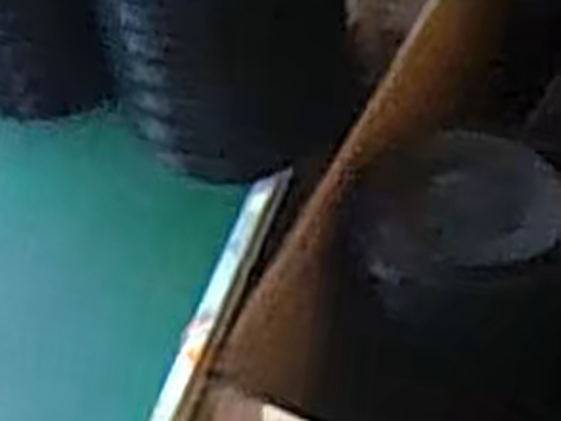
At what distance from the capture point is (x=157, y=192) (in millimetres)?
715

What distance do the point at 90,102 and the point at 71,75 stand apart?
20mm

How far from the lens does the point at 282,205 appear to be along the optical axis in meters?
0.732

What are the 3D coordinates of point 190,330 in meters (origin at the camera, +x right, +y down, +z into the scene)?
(-0.042, 0.056, 0.653)

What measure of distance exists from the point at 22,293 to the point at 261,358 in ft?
0.402

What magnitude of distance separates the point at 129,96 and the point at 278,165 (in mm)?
86

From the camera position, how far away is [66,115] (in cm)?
76.8

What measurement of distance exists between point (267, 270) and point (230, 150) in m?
0.066

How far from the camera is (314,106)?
74.3 cm

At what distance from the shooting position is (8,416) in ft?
2.051

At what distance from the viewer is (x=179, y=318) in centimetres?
65.7

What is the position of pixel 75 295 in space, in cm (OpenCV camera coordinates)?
(-9.8, 4.1, 66.8)

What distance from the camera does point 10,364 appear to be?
2.110ft

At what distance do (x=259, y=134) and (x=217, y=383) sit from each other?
13.5 cm

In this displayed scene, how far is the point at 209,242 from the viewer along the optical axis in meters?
0.689

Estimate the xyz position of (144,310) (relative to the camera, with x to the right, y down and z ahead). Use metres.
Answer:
(-0.064, 0.047, 0.658)

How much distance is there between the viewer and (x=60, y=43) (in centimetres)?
74.1
